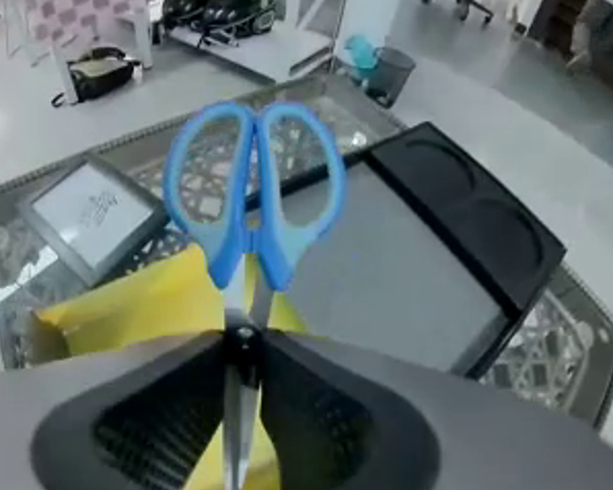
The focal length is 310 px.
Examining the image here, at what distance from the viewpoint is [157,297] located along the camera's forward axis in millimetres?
245

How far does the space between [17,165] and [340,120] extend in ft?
4.881

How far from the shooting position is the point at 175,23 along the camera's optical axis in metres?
1.386

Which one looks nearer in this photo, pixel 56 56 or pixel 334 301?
pixel 334 301

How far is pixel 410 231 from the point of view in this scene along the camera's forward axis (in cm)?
26.8

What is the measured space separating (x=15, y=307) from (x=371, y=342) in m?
0.318

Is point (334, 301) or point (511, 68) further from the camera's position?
point (511, 68)

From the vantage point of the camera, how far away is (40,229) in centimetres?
24.4

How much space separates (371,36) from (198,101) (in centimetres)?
98.4

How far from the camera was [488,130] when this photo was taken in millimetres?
1567

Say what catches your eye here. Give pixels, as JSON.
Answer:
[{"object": "blue-handled steel scissors", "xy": [256, 184]}]

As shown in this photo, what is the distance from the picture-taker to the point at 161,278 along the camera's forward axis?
23.6 centimetres

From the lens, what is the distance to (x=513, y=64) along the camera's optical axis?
5.550 ft

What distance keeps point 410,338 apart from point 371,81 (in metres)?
1.551

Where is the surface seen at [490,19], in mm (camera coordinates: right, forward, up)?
(1706, 2136, 1844)

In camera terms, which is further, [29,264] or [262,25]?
[262,25]

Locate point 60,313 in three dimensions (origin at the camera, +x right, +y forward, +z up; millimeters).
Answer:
(-183, 195, -61)

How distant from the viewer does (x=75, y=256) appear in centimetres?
24.3
